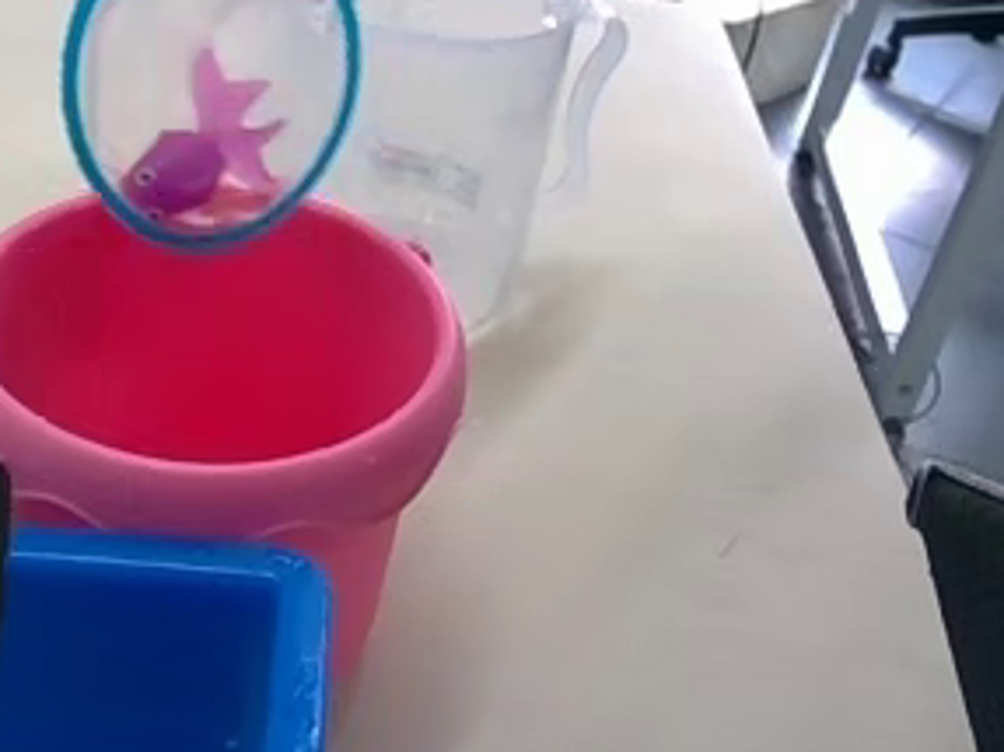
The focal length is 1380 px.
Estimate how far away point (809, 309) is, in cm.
49.2
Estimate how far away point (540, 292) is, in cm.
48.0
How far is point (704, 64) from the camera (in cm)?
64.7
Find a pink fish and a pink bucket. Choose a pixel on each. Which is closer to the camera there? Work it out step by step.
Pink fish: pixel (176, 180), depth ≈ 28.5 cm
Pink bucket: pixel (309, 348), depth ≈ 32.2 cm
Compare the depths: 28.5 < 32.2
Closer: pink fish
